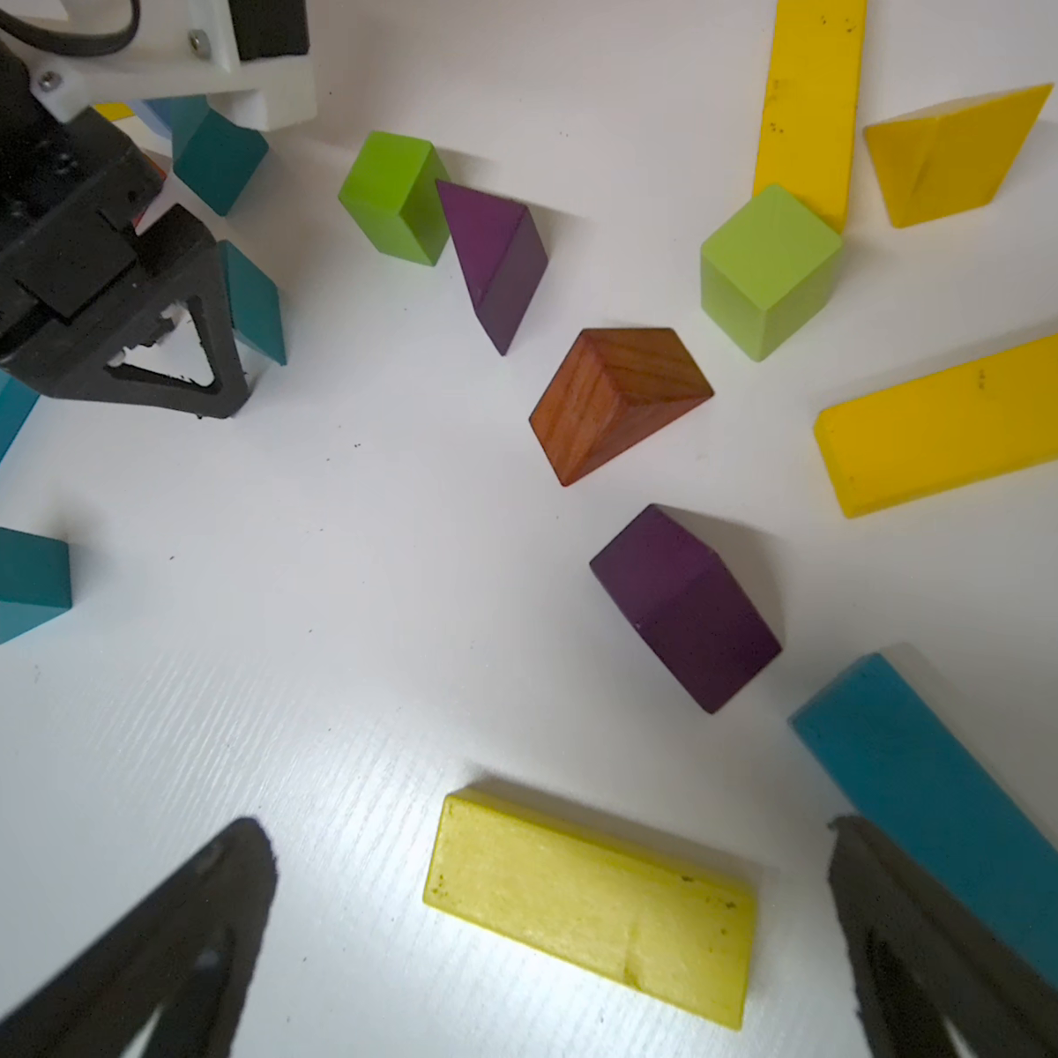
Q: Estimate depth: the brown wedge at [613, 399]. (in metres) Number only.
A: 0.178
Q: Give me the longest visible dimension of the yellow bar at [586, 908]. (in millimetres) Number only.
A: 89
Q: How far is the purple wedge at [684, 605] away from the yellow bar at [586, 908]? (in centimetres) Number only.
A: 8.1
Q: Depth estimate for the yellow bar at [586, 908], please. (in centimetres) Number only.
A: 16.1
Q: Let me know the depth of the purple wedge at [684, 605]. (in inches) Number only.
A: 6.4
